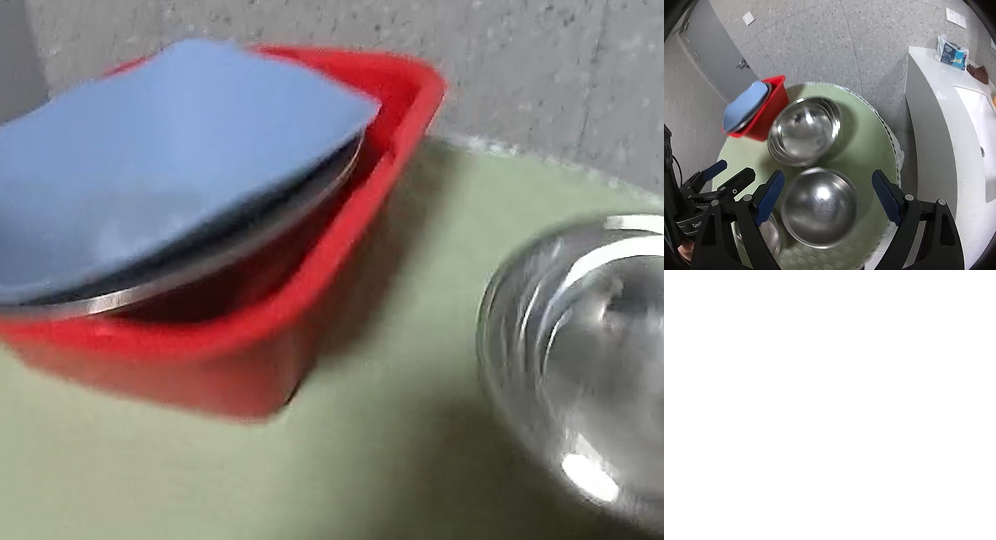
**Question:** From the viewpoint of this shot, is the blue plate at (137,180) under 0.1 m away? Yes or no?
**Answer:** no

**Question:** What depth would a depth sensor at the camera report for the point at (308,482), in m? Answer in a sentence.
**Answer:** The point at (308,482) sits about 0.272 m away.

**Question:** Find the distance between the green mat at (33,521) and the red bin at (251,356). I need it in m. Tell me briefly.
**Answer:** roughly 0.140 m

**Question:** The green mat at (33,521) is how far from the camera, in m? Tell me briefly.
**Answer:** Close to 0.274 m.

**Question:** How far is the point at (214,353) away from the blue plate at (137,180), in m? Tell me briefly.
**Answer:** Looks like 0.140 m.

